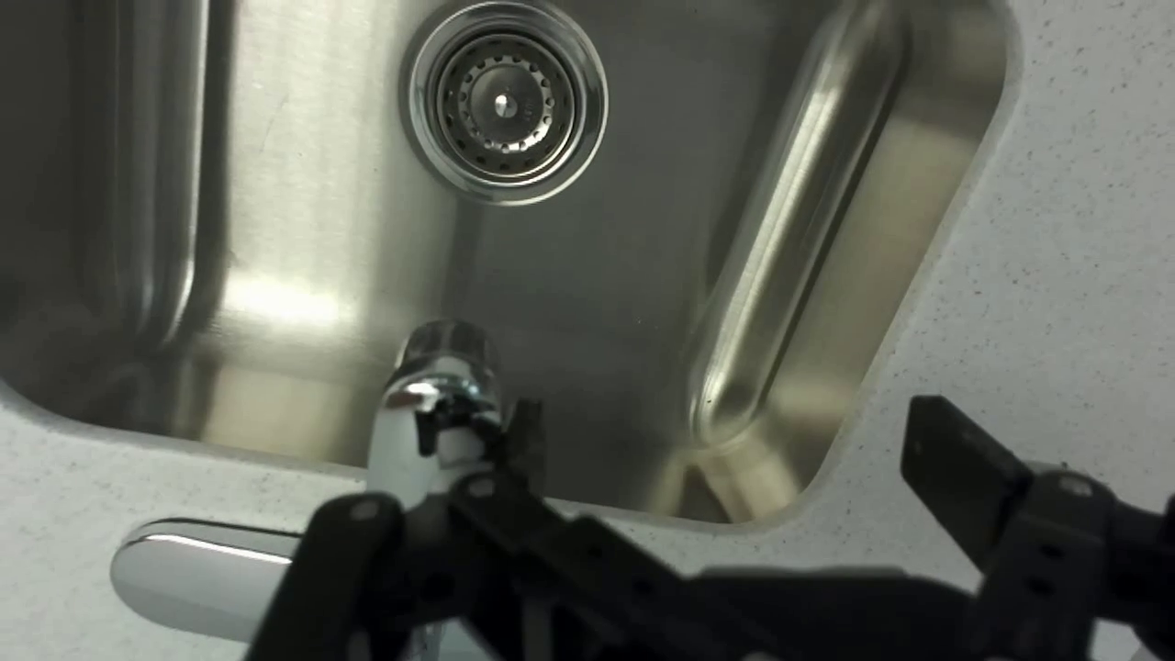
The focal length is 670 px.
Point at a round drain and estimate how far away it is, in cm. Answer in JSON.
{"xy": [508, 97], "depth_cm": 40.4}
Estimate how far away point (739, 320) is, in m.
0.444
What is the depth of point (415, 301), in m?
0.435
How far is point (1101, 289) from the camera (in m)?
0.306
